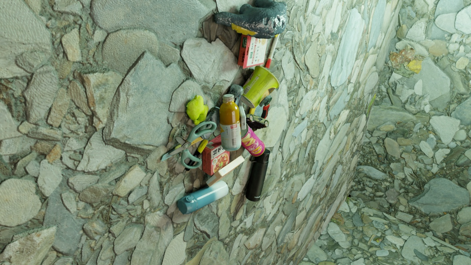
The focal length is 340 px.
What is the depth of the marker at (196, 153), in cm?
112.6
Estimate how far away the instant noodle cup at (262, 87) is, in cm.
119.9
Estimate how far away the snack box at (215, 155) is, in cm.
120.5
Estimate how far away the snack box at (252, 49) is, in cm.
112.4
